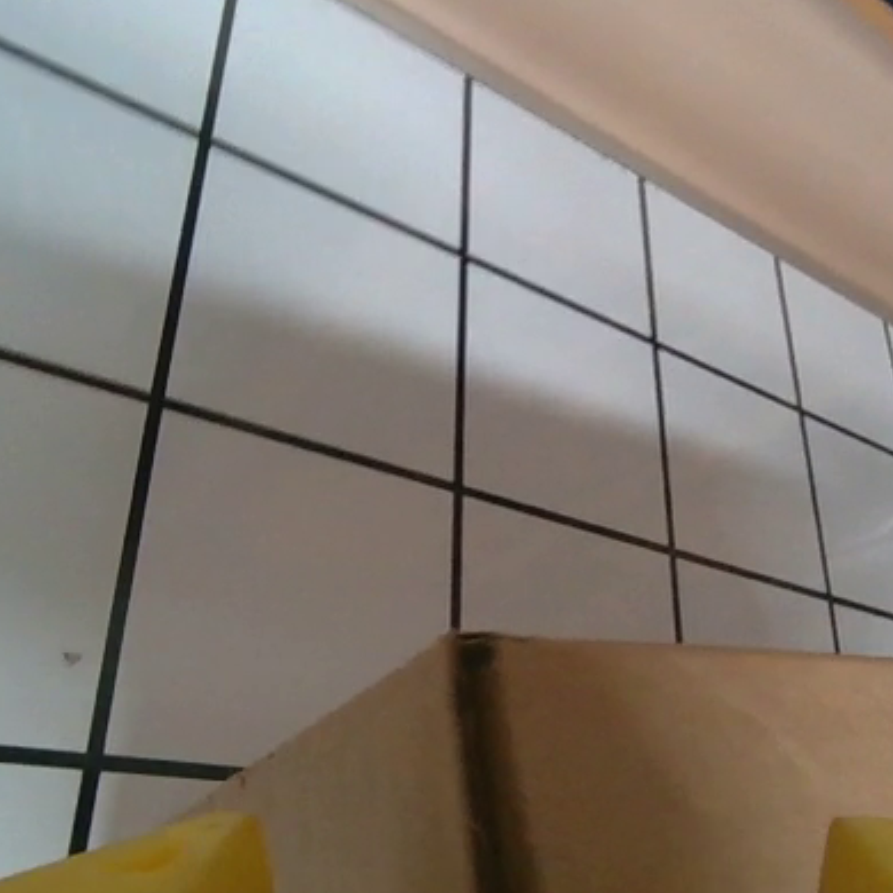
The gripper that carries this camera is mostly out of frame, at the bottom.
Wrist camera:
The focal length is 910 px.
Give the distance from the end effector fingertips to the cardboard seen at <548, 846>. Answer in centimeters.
0.4
